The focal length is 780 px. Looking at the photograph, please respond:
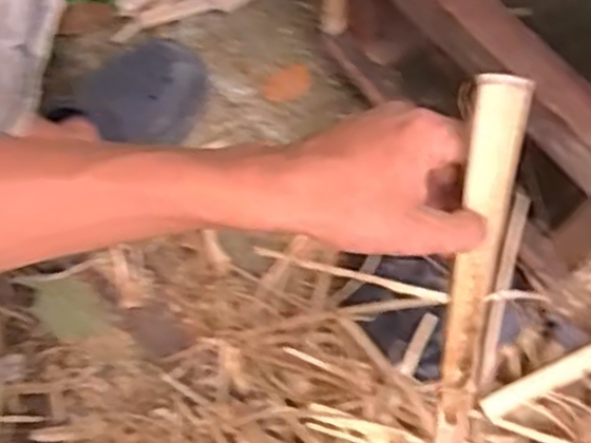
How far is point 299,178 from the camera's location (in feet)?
1.24

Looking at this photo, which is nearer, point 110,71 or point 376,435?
point 376,435

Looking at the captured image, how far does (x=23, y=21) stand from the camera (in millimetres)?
639

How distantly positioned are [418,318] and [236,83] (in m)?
0.38

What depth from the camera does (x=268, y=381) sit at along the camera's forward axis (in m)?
0.78

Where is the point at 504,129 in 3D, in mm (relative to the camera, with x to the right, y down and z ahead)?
(103, -45, 372)

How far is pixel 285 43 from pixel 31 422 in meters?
0.51

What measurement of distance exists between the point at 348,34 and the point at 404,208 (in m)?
0.48

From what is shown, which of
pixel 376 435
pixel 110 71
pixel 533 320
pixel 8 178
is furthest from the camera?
pixel 110 71

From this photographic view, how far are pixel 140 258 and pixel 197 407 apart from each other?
0.550ft

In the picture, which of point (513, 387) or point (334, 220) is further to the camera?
point (513, 387)

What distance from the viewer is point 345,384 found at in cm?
74.7

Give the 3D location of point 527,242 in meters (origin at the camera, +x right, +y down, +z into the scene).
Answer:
(0.230, 0.021, 0.754)

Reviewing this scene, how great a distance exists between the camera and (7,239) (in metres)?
0.38

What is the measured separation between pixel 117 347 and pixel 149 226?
0.49m

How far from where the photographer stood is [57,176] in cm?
37.5

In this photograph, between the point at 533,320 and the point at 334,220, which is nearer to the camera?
the point at 334,220

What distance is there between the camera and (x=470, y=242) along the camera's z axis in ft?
1.27

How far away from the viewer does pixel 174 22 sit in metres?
0.94

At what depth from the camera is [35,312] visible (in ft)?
2.85

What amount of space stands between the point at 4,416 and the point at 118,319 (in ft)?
0.47

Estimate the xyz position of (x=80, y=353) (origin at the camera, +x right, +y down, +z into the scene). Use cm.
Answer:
(-22.4, 13.9, 85.0)

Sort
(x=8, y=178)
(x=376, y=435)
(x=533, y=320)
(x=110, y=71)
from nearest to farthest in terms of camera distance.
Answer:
(x=8, y=178), (x=376, y=435), (x=533, y=320), (x=110, y=71)
